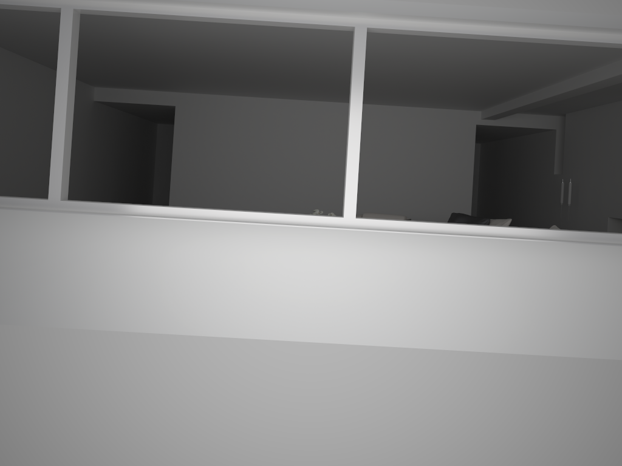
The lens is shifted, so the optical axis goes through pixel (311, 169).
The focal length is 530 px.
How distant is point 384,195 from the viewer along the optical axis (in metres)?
9.23

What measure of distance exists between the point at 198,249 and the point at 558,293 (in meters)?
2.61

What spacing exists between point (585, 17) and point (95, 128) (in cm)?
794

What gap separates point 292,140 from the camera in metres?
9.23

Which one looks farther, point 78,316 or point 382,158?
point 382,158

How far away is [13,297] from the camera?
382 cm

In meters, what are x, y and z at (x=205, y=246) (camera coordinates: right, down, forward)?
(-0.76, 0.55, 3.84)

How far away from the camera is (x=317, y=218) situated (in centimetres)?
354

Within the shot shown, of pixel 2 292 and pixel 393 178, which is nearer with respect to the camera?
pixel 2 292

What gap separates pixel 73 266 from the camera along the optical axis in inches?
151

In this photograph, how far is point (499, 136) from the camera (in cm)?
1122

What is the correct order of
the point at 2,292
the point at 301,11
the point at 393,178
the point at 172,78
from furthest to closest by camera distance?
the point at 393,178, the point at 172,78, the point at 2,292, the point at 301,11

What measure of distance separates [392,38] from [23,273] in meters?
3.58

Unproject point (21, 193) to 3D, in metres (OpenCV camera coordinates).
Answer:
(-3.80, 0.33, 7.02)

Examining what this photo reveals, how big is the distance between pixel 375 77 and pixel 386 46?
62.9 inches

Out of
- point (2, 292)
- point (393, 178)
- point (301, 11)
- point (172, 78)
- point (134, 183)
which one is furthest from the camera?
point (134, 183)

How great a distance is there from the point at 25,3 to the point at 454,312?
3.62 meters

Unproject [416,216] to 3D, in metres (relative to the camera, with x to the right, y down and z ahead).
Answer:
(1.83, 0.82, 9.24)

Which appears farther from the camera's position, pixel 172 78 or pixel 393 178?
pixel 393 178

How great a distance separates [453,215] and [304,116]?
10.7ft

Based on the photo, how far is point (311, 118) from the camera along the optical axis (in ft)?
30.3

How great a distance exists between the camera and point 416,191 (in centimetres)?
924

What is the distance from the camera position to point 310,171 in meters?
9.23
